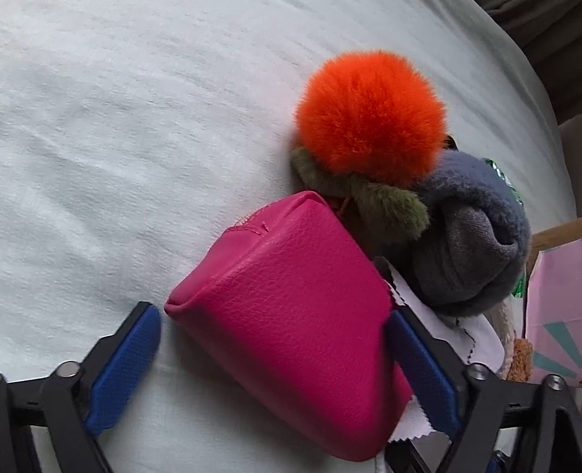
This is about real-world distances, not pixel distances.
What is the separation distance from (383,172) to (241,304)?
0.257 ft

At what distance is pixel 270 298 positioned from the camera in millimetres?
87

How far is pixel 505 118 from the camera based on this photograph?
33.7 centimetres

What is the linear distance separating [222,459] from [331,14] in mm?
300

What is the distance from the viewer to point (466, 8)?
0.36 meters

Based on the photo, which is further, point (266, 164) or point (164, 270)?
point (266, 164)

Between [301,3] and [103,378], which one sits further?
[301,3]

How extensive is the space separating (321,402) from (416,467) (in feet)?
0.30

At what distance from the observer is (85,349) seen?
87 millimetres

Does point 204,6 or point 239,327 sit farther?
point 204,6

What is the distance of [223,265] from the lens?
0.09 meters

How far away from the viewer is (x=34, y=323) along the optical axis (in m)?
0.08

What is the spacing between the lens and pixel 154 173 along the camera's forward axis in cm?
11.5

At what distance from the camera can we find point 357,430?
3.60 inches

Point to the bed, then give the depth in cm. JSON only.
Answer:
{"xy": [50, 143], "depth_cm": 9.5}

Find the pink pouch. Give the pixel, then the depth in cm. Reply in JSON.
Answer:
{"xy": [295, 333], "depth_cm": 8.7}

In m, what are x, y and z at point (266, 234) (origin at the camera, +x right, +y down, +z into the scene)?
(-0.008, -0.001, 0.095)

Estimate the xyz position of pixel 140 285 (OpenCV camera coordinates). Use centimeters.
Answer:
(-5.5, 1.8, 10.3)

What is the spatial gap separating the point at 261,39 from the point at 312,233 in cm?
13.7

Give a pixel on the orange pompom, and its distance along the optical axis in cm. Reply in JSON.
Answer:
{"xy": [370, 113], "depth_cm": 11.2}
